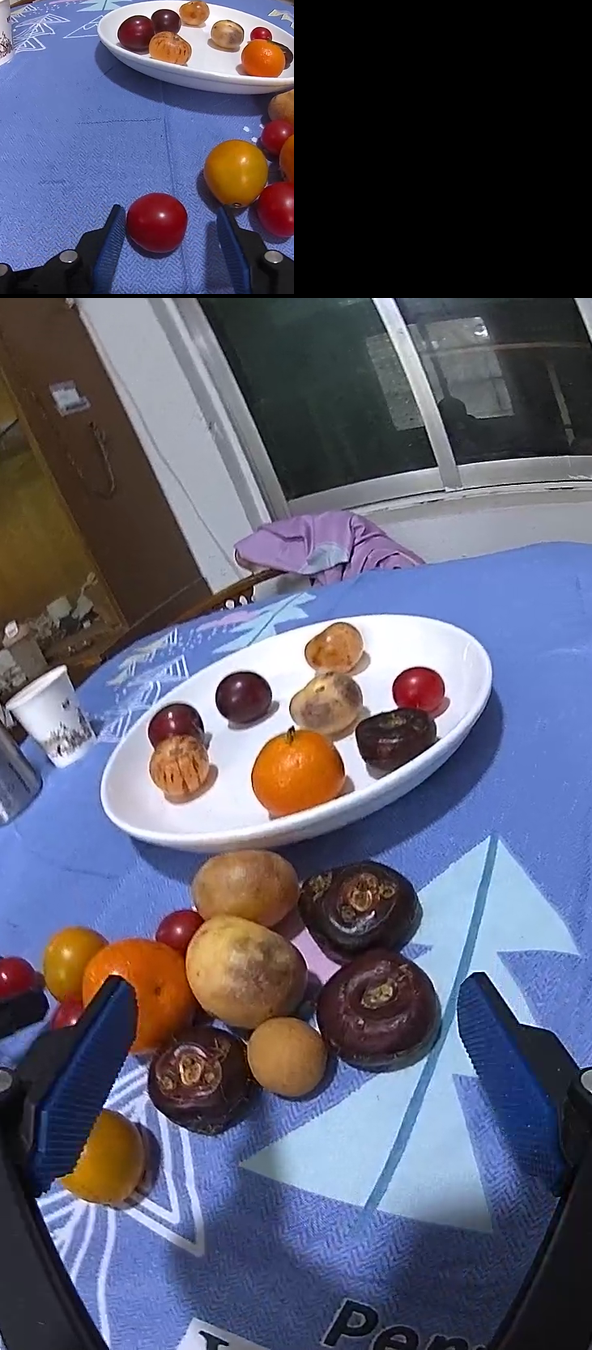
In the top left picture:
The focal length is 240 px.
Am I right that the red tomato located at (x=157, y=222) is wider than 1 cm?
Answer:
yes
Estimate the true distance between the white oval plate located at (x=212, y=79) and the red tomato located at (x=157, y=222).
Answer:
My estimate is 0.114 m.
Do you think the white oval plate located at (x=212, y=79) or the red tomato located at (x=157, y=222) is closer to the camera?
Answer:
The red tomato is the nearer one.
